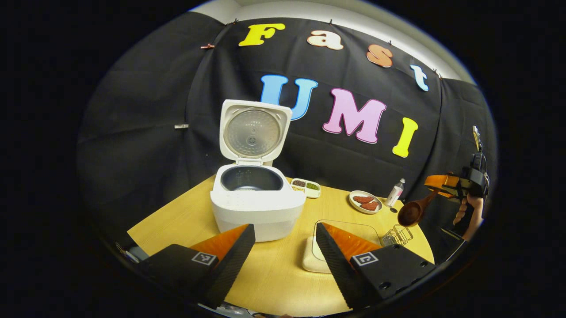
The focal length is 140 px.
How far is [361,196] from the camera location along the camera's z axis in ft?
2.273

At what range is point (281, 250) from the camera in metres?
0.329

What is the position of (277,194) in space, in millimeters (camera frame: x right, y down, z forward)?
(-13, 85, 316)

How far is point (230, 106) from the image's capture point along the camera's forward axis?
395 millimetres

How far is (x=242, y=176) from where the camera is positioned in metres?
0.520

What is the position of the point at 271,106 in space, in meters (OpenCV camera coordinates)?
(-0.037, -0.210, 0.439)

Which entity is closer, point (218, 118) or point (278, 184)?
point (278, 184)

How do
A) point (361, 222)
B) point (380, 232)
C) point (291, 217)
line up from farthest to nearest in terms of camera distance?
point (361, 222) > point (380, 232) > point (291, 217)

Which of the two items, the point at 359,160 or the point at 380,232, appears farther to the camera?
the point at 359,160

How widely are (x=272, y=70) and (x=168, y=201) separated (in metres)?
1.225

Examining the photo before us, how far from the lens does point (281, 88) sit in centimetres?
72.8

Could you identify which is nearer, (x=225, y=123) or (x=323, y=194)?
(x=225, y=123)

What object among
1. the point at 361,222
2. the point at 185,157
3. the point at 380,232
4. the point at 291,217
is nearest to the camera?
the point at 291,217

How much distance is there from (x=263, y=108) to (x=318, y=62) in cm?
57.7

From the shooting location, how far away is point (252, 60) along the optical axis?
67.8 cm

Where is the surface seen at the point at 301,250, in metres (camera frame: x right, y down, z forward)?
(0.054, 0.294, 0.333)

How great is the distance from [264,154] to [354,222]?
487 millimetres

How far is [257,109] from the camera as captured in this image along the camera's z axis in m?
0.431

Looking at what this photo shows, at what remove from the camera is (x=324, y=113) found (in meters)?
0.731

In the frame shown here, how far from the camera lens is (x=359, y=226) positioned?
45.2 centimetres

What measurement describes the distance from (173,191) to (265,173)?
31.20 inches

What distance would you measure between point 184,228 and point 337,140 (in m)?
0.852

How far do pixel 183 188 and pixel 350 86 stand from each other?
54.06 inches
